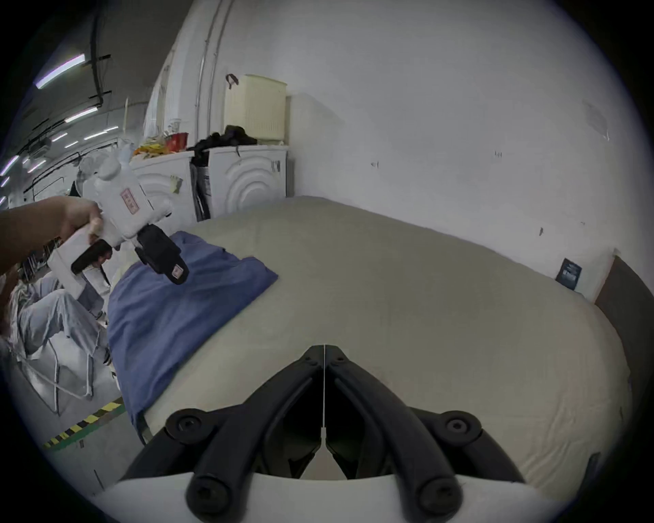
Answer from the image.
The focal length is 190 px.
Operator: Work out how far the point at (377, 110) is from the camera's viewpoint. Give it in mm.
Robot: about 825 mm
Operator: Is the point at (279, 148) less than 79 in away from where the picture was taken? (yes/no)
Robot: yes
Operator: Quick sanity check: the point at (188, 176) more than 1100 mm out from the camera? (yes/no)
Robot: no
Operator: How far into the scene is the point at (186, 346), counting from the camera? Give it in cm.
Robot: about 23.9 cm
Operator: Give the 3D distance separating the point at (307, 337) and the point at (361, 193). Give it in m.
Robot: about 0.989 m
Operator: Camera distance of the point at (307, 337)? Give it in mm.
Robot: about 293 mm
